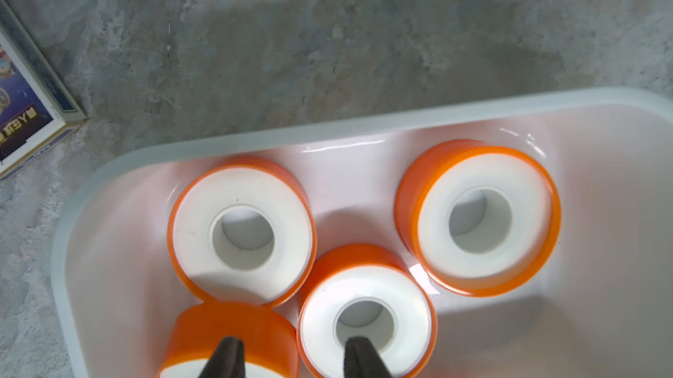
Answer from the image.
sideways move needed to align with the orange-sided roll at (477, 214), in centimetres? right 10.2
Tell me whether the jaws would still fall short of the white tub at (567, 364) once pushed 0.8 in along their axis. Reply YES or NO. YES
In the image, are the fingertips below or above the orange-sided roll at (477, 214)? below
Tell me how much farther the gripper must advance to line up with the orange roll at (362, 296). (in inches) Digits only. 2.4
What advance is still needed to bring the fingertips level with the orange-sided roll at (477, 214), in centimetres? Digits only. 8.6
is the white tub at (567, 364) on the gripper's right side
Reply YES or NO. YES
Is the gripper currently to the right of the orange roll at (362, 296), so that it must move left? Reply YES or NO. NO
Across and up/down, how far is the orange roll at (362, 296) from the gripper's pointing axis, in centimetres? right 3.6; down 4.5
